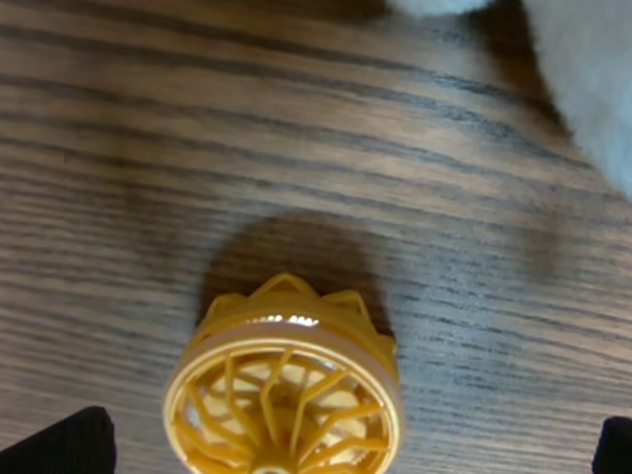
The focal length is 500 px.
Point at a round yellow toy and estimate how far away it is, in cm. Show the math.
Pixel: (284, 406)
Edges: (179, 365), (402, 422)
Size in the image = √((402 - 179)² + (422 - 365)²) = 230 px
True size ≈ 4.6 cm
Depth = focal length · true size / size in the image = 500 · 4.6 / 230 = 10.0 cm
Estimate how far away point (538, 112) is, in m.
0.096
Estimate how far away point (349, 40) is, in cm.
9.0
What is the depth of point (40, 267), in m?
0.113
